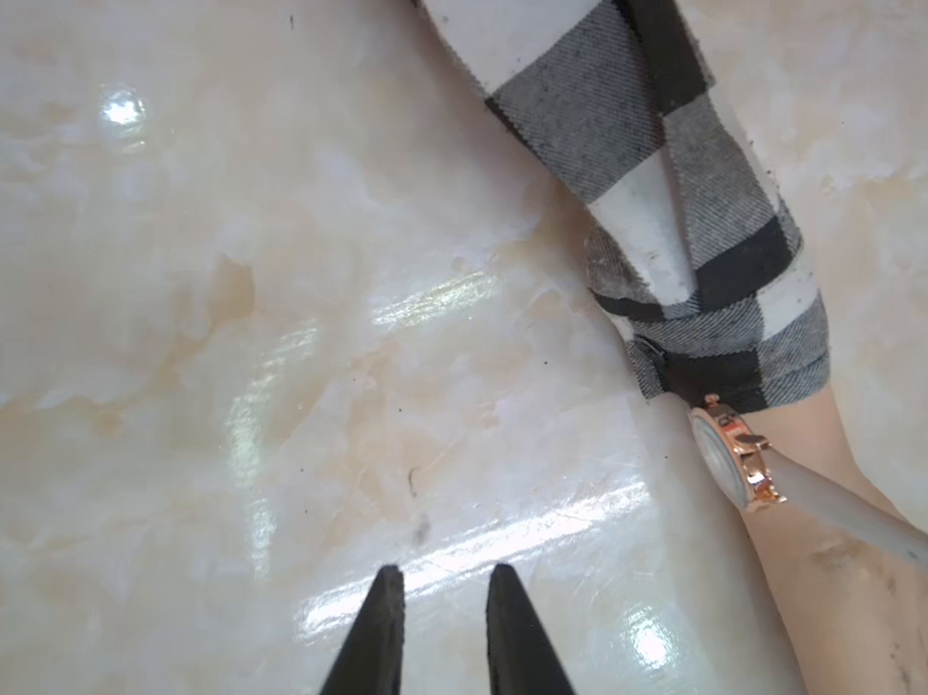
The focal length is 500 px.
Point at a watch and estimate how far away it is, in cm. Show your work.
Position in the image: (730, 448)
Edge pixels: (708, 468), (766, 437)
Size in the image = √((766 − 708)² + (468 − 437)²) = 66 px
Actual size ≈ 2.0 cm
Depth = focal length × actual size / size in the image = 500 × 2.0 / 66 = 15.2 cm
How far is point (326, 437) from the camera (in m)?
0.171
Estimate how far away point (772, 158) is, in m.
0.207
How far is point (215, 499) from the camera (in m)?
0.164
